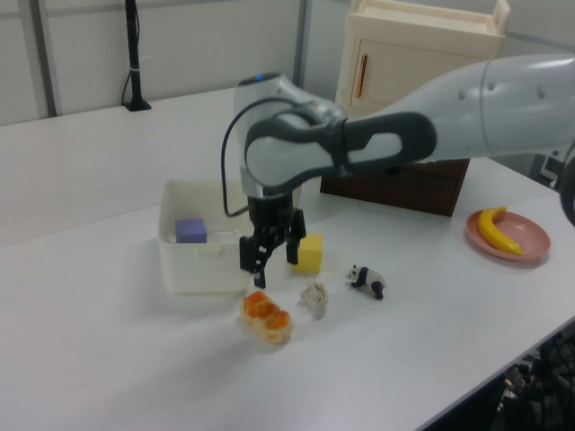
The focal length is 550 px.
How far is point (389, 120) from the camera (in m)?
0.626
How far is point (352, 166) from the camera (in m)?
0.666
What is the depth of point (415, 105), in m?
0.626
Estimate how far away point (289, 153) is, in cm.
68.8
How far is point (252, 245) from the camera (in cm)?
87.5
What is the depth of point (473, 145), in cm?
62.6
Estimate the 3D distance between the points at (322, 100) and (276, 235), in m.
0.242
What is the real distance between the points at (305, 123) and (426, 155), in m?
0.171
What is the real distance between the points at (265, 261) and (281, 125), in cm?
28.7
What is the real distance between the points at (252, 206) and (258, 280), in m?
0.128
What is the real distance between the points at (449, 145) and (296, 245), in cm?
41.3
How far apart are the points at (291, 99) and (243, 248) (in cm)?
25.5
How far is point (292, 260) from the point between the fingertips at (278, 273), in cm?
4.2
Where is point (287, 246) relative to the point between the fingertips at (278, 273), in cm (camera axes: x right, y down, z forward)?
1.7, -4.7, 1.9
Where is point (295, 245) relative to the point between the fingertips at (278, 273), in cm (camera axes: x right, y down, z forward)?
3.0, -4.9, 1.0
